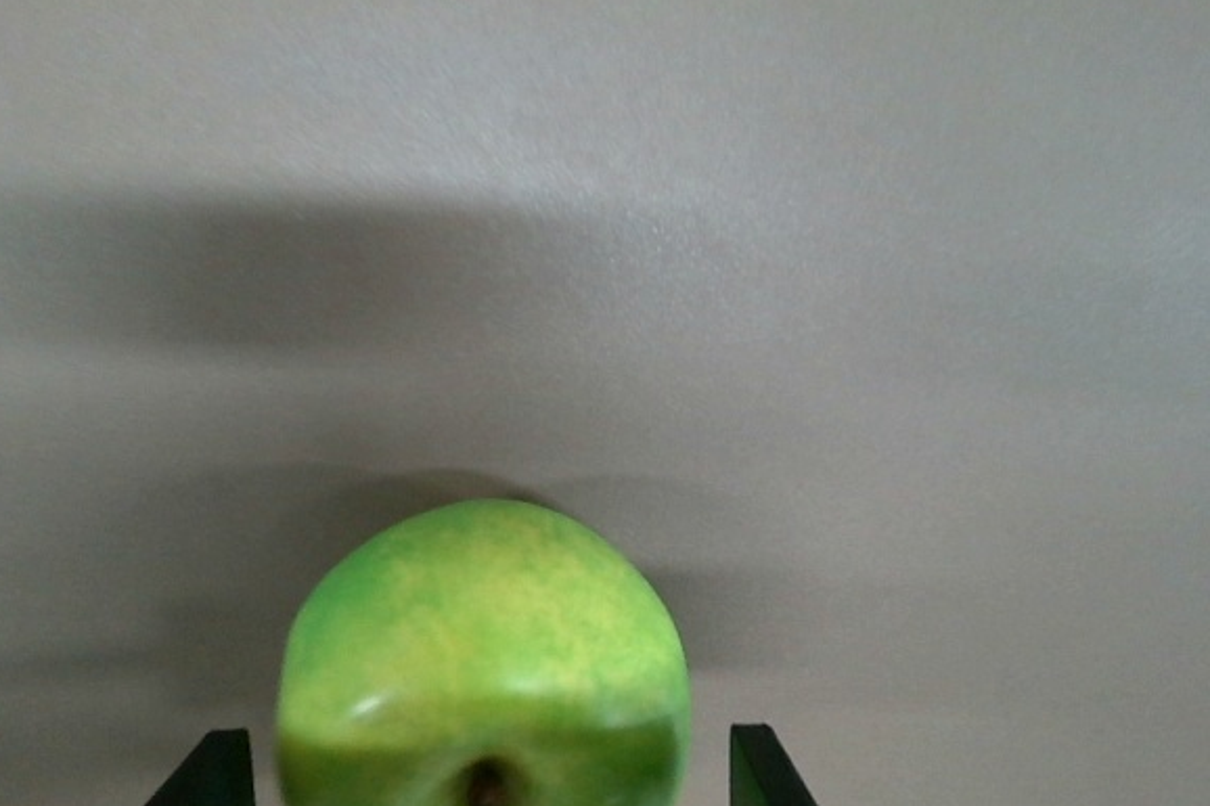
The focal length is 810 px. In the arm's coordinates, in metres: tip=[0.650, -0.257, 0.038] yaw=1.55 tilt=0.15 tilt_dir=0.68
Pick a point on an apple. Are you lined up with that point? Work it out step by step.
Apple: pixel (482, 704)
Where the gripper would land: (491, 741)
Gap right in the image ~ -0.001 m
Gap up in the image ~ 0.023 m
Image right, in the arm's axes = (cos(yaw), sin(yaw)) = (cos(1.55), sin(1.55)) = (0.021, 1.000)
Image up, in the arm's axes = (-sin(yaw), cos(yaw)) = (-1.000, 0.021)
Move = gap right * image right + gap up * image up = -0.001 * (0.021, 1.000) + 0.023 * (-1.000, 0.021) = (-0.023, -0.001) m
Goal = tip + move = (0.650, -0.257) + (-0.023, -0.001) = (0.627, -0.258) m
Distance to move = sqrt((-0.023)**2 + (-0.001)**2) = 0.023 m
Lined up (within 0.02 m)? 0.023 >= 0.02, so no
